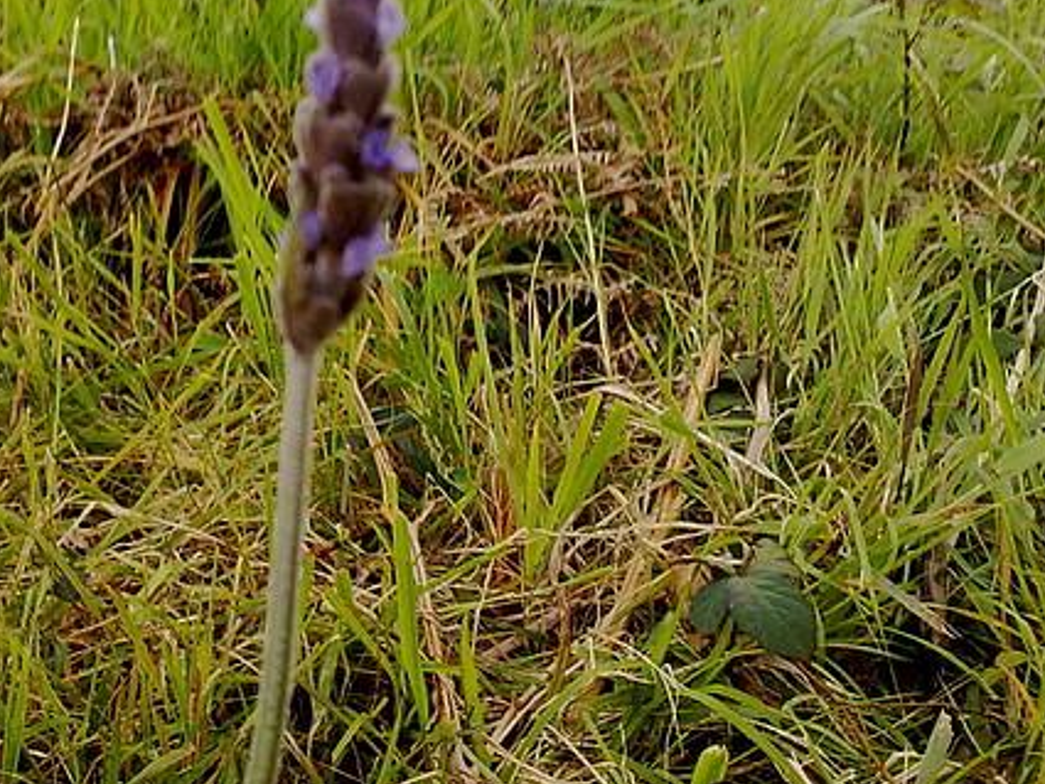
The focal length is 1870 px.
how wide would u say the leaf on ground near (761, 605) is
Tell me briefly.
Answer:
About 4.1 cm, judging by the image.
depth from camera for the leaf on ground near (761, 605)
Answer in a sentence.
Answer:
It's roughly 80.7 cm from the lens.
